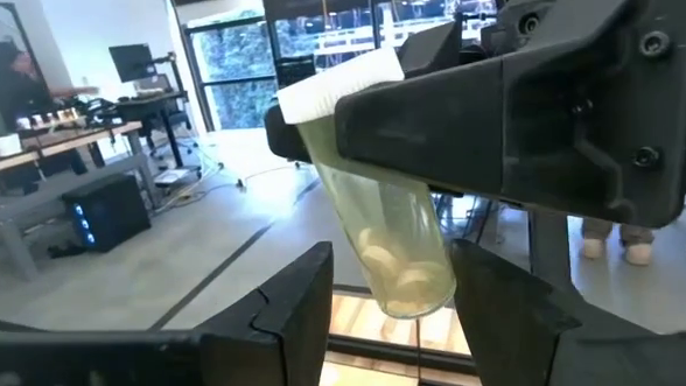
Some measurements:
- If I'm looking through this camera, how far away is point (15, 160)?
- 8.2 ft
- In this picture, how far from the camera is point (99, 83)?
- 13.4 ft
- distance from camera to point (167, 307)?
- 7.3 ft
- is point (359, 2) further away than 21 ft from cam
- no
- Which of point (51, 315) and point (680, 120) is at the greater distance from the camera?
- point (51, 315)
